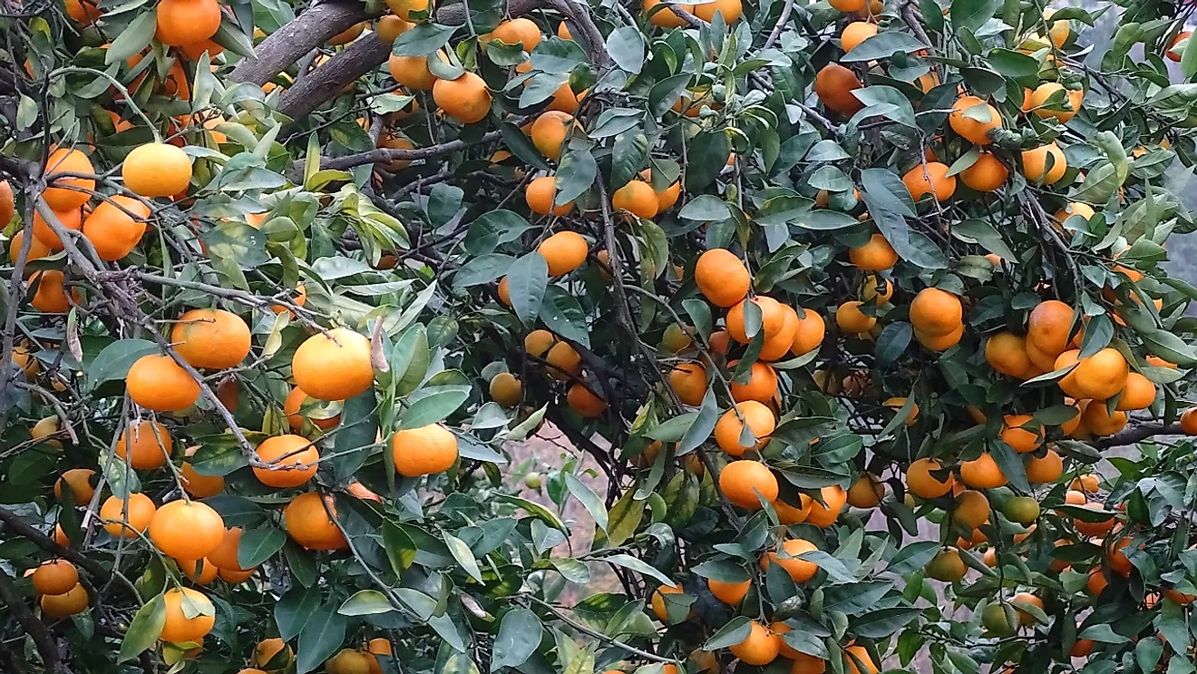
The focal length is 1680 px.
Query: teleop here, will the green leaf at 528,285 fit between the pads at 0.3 feet open? Reply YES or NO.
Result: YES.
Query: Is the ripe orange at 333,366 nearer the camera than the green leaf at 528,285, or is it the reverse? Reply in plain English.
Result: Between the ripe orange at 333,366 and the green leaf at 528,285, the one more in the foreground is the ripe orange.
Query: Give me the width of the ripe orange at 333,366, please. (in feet) Reply in plain English.
Result: The ripe orange at 333,366 measures 0.2 feet across.
Query: Distance from the green leaf at 528,285 to the ripe orange at 333,366? (in feet) Reply in plain English.
Result: The distance of the ripe orange at 333,366 from the green leaf at 528,285 is about 1.6 feet.
